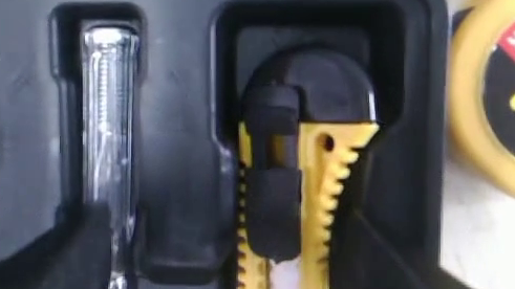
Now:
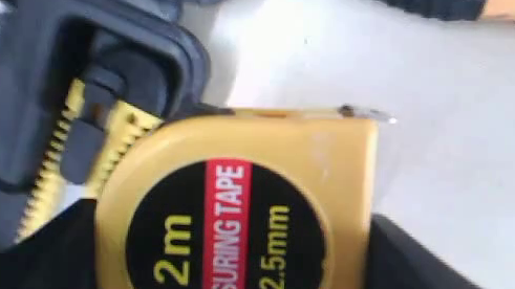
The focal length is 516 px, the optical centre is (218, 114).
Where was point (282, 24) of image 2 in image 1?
out of view
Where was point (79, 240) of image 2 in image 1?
on the gripper
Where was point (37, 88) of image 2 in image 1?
[207, 123]
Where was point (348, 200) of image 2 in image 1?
out of view
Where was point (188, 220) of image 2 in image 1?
moved
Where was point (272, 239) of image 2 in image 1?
moved
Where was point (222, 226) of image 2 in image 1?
moved
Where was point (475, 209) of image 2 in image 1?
out of view
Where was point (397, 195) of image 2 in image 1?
out of view
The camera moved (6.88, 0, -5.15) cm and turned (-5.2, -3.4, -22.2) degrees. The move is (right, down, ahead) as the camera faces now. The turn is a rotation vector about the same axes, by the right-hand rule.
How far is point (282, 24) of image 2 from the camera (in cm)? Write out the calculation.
Same point in image 1: out of view, so can't triangulate
Depth ≈ 18.3 cm
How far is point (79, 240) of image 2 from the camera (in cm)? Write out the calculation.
Same point in image 1: it moves with the camera, so can't triangulate
Depth ≈ 9.7 cm
